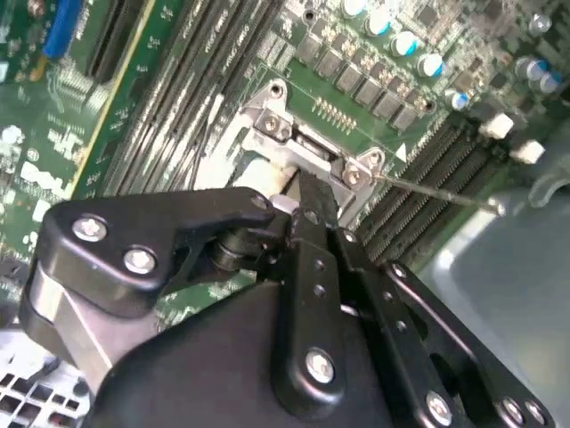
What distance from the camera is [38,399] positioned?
0.235m

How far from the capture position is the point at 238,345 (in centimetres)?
6.9

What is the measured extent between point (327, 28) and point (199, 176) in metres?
0.087

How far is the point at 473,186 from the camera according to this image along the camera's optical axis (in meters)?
0.177

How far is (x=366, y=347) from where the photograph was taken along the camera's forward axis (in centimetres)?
8.5

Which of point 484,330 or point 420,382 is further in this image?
point 484,330

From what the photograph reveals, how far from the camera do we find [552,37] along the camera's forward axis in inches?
5.87

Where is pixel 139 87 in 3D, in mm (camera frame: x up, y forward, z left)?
(51, 145, 60)

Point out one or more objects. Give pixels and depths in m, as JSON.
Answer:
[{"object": "socket", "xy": [303, 147], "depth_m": 0.163}, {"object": "lever", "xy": [436, 192], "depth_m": 0.178}]

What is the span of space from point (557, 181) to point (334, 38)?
115mm

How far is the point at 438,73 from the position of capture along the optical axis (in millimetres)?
154

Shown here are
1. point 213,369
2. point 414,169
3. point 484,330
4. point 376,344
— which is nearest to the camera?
point 213,369

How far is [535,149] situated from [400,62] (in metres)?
0.070

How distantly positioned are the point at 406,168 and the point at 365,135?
27 millimetres

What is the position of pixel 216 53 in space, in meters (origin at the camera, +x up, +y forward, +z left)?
(0.067, 0.149, 0.028)

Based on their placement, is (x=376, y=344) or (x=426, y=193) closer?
(x=376, y=344)

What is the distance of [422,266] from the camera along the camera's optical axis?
0.646 feet

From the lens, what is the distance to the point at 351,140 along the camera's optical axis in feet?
0.547
